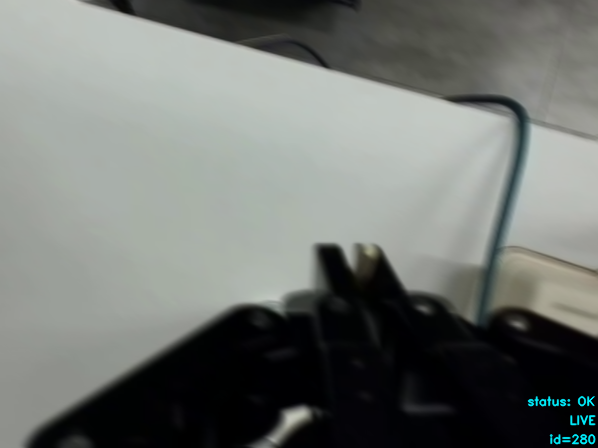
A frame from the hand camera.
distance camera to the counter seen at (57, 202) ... 42 centimetres
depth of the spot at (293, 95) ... 46 centimetres
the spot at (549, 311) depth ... 45 centimetres
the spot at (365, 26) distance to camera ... 134 centimetres
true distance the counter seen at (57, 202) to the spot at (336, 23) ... 105 centimetres
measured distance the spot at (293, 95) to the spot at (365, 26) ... 96 centimetres
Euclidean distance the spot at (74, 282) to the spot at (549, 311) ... 37 centimetres
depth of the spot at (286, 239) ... 47 centimetres
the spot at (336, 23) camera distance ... 132 centimetres
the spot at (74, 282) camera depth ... 43 centimetres
